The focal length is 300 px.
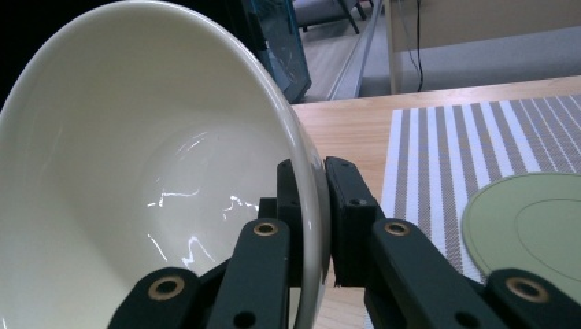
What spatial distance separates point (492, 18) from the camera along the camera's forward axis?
48.49 inches

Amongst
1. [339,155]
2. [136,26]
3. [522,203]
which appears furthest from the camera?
[339,155]

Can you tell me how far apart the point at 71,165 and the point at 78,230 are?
0.040 metres

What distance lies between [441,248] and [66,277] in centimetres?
27.5

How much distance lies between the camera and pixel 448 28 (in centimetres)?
130.9

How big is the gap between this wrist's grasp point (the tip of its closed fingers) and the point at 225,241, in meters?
0.080

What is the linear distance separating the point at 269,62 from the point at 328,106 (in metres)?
1.148

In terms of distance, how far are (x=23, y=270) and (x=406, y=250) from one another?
19.5 cm

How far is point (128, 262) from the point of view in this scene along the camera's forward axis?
178 millimetres

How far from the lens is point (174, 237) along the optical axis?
177mm

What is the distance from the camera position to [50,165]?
16.7cm

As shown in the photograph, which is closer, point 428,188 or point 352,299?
point 352,299

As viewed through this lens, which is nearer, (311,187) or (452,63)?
(311,187)

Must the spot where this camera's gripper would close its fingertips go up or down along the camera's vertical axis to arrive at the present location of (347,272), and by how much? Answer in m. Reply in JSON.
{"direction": "down", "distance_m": 0.021}

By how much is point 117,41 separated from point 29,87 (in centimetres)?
5.6

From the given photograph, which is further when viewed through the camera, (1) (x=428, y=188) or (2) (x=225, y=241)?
(1) (x=428, y=188)

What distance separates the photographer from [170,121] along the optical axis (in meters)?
0.175

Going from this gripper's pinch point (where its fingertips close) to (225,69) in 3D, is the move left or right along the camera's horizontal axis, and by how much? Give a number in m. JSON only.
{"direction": "left", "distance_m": 0.036}

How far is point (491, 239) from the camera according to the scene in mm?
247

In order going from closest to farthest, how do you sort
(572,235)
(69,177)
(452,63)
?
(69,177), (572,235), (452,63)

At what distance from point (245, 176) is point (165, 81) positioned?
0.217 ft

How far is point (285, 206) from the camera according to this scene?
0.079 m

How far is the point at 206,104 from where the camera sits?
164mm

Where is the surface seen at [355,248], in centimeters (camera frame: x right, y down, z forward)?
(1.7, 2.2, 7.6)

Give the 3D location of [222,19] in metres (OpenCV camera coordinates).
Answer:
(-0.306, -0.657, 1.352)

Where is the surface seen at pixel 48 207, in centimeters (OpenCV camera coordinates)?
(-13.8, 2.5, 16.9)

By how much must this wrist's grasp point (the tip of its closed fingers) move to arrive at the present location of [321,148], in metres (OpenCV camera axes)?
(0.037, -0.029, 0.318)
